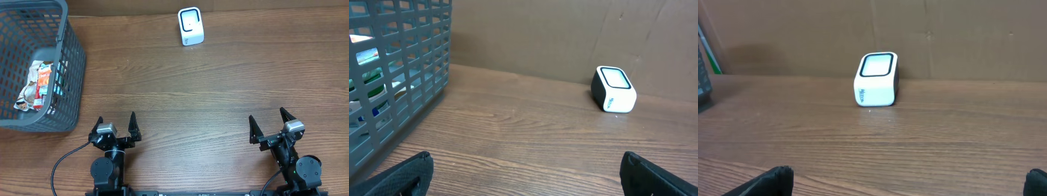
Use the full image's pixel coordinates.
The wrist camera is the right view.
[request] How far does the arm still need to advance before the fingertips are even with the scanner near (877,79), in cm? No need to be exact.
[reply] 42 cm
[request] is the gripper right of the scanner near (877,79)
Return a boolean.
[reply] true
